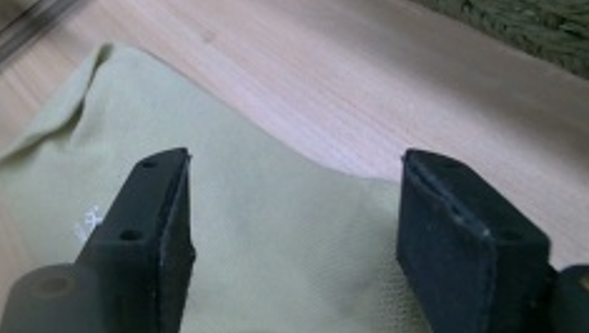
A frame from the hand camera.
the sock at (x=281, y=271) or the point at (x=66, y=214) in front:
the sock at (x=281, y=271)
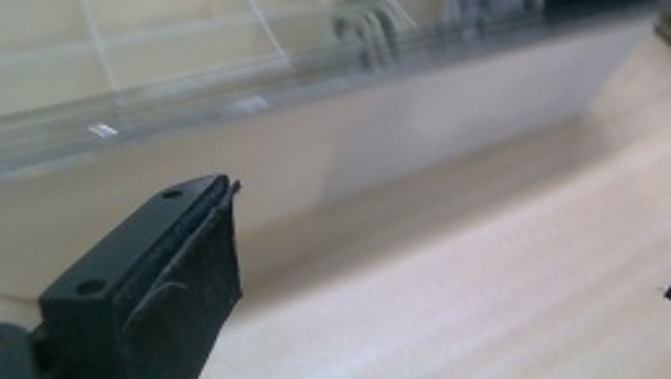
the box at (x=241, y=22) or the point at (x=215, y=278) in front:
the point at (x=215, y=278)
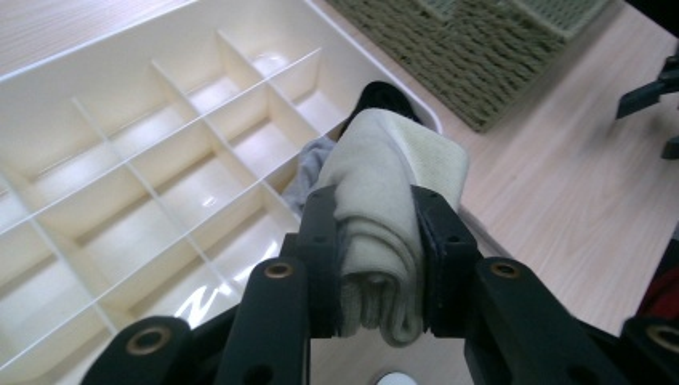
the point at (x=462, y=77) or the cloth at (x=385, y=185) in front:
the cloth at (x=385, y=185)
